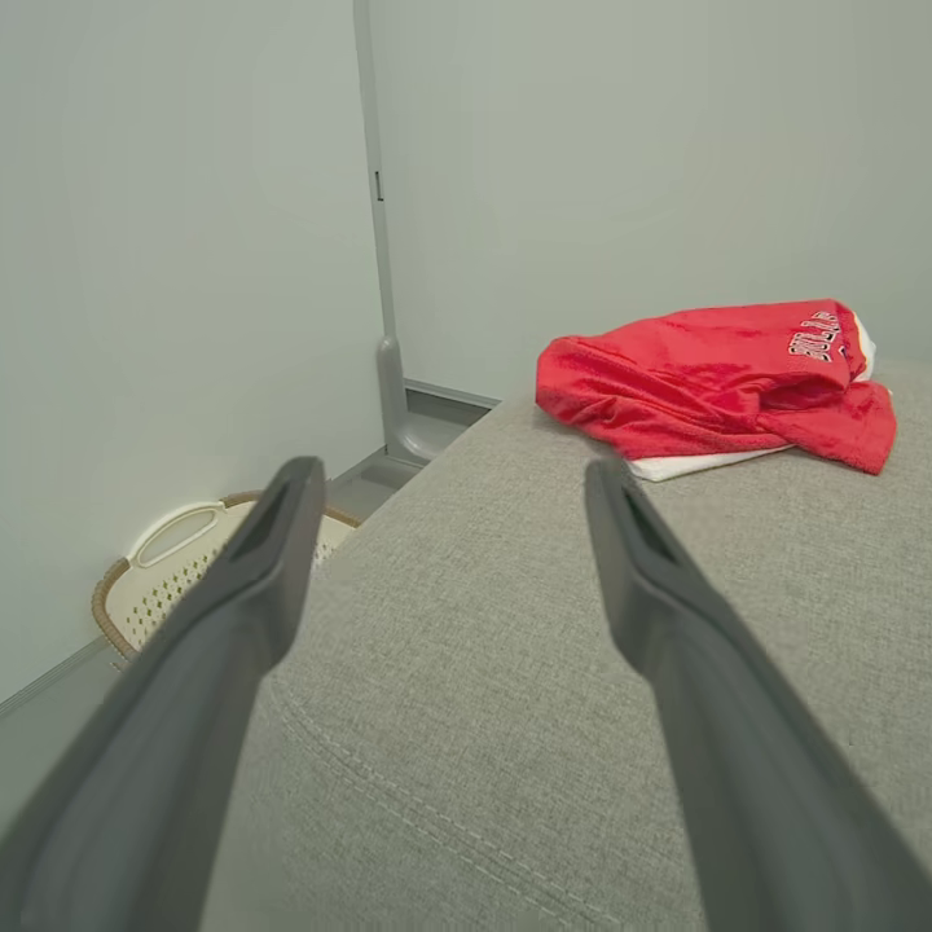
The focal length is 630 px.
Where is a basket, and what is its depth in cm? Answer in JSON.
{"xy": [175, 568], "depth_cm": 67.8}
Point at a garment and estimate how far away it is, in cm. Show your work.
Pixel: (719, 382)
Opposite edges: (535, 396), (884, 385)
Apparent size = sqrt((884 - 535)^2 + (396 - 385)^2) = 349 px
Real size: about 22.2 cm
Distance = focal length * real size / apparent size = 630 * 22.2 / 349 = 40.1 cm
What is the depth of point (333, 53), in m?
0.686
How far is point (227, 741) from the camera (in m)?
0.071
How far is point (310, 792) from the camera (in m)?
0.253
